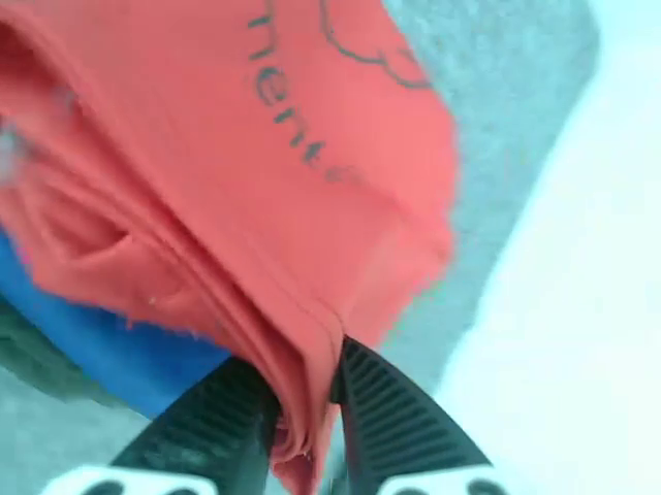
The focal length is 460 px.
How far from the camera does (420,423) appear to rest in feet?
0.30

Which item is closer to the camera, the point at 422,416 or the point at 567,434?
the point at 422,416

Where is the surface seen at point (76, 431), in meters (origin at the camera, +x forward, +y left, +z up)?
(0.218, 0.123, -0.086)

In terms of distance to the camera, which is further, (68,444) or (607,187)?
(607,187)

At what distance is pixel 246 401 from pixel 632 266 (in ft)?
1.30

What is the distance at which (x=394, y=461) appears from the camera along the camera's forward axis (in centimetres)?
8.3

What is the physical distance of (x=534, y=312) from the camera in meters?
0.41

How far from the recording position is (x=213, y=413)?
92 mm

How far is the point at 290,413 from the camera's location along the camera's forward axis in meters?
0.11

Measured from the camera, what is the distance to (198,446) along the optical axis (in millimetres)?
83

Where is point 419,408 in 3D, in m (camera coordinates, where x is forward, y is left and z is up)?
(0.096, -0.016, -0.033)

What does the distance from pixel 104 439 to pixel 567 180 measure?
419mm

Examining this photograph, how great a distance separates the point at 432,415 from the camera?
0.09m

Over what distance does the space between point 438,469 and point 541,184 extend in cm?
41.9

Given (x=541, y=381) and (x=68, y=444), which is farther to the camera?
(x=541, y=381)

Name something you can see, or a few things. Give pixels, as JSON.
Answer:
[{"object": "blue shirt", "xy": [114, 352]}, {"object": "red shirt", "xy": [258, 164]}]

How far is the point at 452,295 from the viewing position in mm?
417

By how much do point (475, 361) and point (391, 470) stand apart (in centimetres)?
36.2
